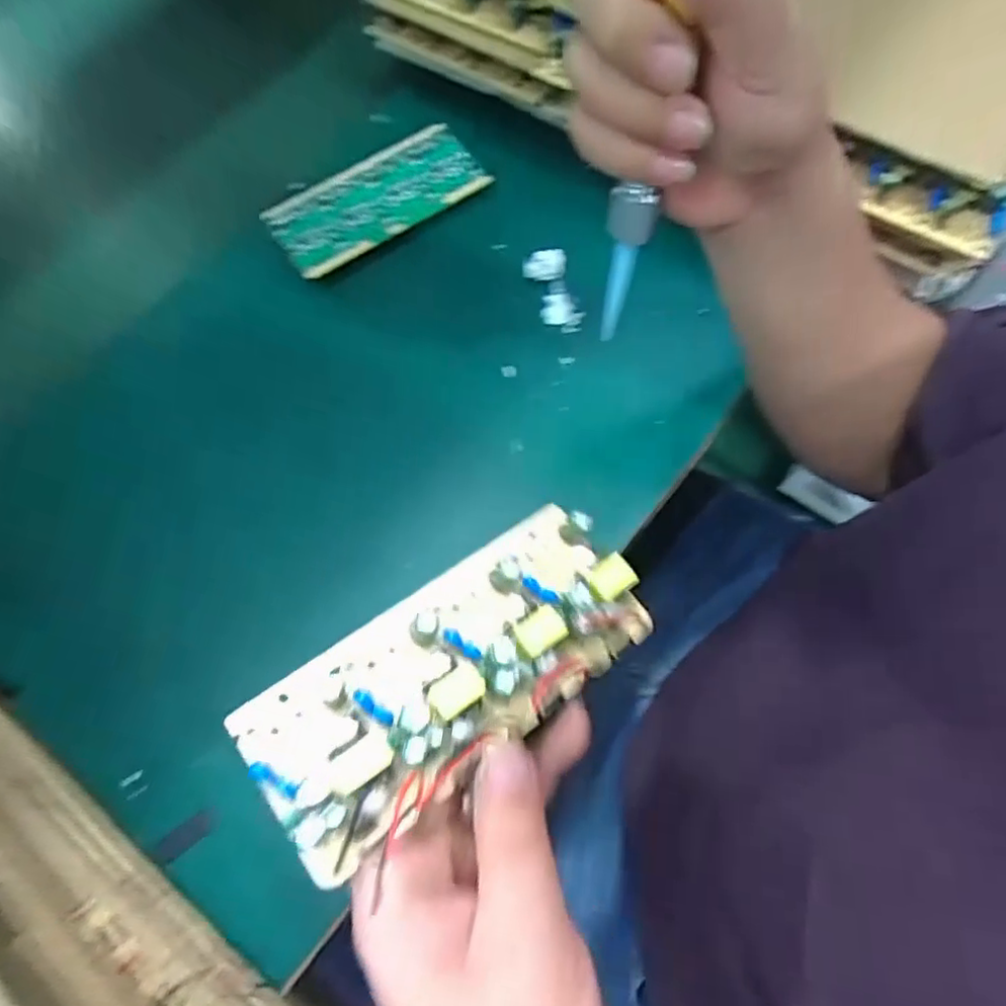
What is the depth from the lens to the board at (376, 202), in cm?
43.5
